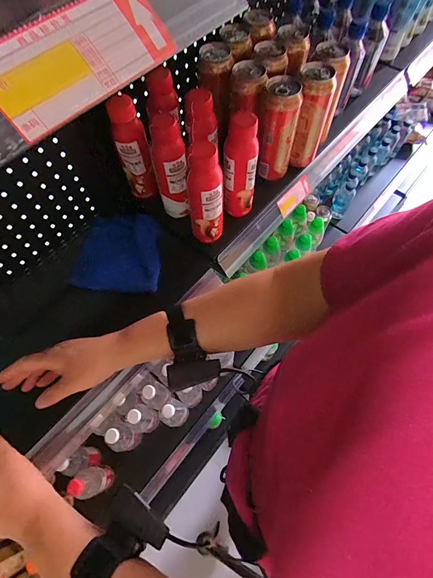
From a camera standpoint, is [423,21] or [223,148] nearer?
[223,148]

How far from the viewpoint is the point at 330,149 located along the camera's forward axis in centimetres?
61.1

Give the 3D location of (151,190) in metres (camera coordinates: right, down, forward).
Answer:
(-0.116, -0.177, 0.562)

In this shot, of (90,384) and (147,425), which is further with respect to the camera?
(147,425)

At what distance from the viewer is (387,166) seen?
49.20 inches

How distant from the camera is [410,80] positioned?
2.332 feet

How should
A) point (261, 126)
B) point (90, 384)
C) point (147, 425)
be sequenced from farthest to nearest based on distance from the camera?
point (147, 425), point (261, 126), point (90, 384)

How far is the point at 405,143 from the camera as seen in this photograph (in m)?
1.231

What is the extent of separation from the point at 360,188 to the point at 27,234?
1.176 meters

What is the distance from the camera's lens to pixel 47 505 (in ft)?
1.084

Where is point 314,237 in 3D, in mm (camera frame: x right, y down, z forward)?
(308, -162, 998)

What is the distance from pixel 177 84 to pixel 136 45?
1.531 feet

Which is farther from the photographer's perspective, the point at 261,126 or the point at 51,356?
the point at 261,126

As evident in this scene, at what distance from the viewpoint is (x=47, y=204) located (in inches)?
19.29

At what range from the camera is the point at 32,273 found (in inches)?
21.24

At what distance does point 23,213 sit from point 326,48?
532 millimetres

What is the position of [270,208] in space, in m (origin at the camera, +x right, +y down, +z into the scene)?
(0.097, -0.147, 0.574)

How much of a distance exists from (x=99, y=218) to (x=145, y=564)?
49.8 centimetres

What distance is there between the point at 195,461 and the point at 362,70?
115.0 cm

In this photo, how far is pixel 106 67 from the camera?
0.148 m

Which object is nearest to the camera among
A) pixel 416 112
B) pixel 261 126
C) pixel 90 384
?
pixel 90 384

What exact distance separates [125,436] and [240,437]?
485 millimetres

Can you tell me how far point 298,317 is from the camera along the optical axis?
15.06 inches
